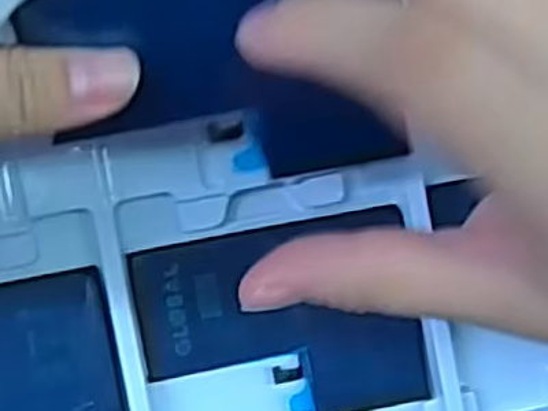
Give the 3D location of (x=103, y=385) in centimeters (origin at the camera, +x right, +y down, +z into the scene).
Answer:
(-5.4, 5.7, 28.8)

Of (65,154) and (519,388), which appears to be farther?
(519,388)

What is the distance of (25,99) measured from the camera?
199 mm

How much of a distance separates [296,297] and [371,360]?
10.6 centimetres

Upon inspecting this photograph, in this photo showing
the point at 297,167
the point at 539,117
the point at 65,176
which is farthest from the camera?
the point at 65,176

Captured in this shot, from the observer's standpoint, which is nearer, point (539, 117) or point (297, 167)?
point (539, 117)

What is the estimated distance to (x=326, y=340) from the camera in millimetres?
302

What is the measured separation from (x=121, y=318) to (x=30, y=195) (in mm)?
47

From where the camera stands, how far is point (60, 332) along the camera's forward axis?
0.285 meters

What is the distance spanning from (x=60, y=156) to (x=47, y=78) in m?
0.079

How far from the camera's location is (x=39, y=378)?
286 millimetres

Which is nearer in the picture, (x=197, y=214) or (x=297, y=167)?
(x=297, y=167)

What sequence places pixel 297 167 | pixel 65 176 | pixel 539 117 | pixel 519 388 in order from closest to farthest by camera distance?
pixel 539 117
pixel 297 167
pixel 65 176
pixel 519 388

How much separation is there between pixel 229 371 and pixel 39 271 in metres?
0.069

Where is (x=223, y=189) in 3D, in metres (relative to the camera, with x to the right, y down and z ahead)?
(-0.016, -0.005, 0.286)

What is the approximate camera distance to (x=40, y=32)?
0.208 metres

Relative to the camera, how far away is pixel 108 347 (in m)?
0.287

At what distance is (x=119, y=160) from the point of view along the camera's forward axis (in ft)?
0.917

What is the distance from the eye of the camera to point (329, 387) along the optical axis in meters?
0.301

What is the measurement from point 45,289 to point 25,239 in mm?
17

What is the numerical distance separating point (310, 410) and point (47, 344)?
8.8 cm

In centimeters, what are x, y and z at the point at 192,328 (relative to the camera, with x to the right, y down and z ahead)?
(-2.6, 3.9, 29.1)

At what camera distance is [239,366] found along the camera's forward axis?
0.298 metres
